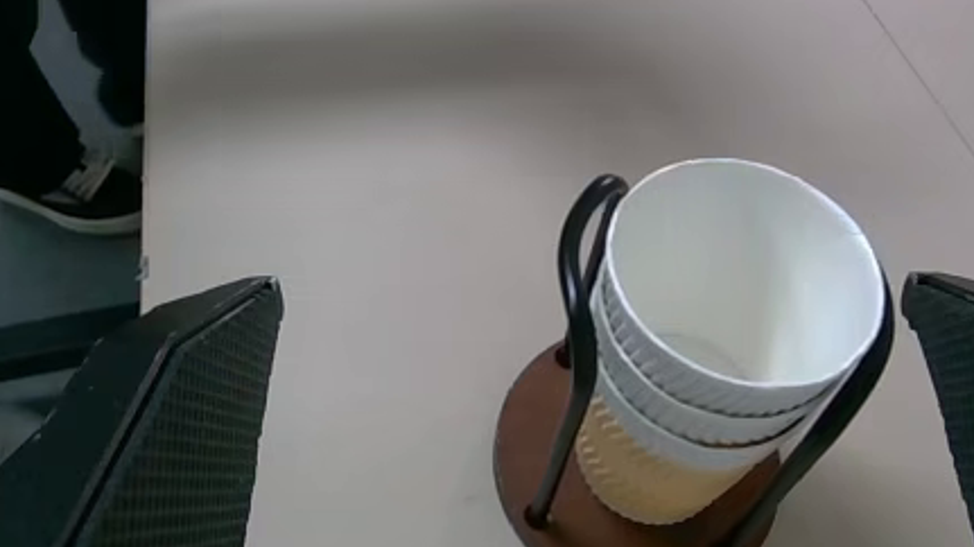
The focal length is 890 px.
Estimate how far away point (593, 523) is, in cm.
30.7
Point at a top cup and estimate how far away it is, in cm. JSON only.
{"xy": [740, 285], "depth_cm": 26.5}
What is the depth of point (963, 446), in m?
0.091
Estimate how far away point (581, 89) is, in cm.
43.9
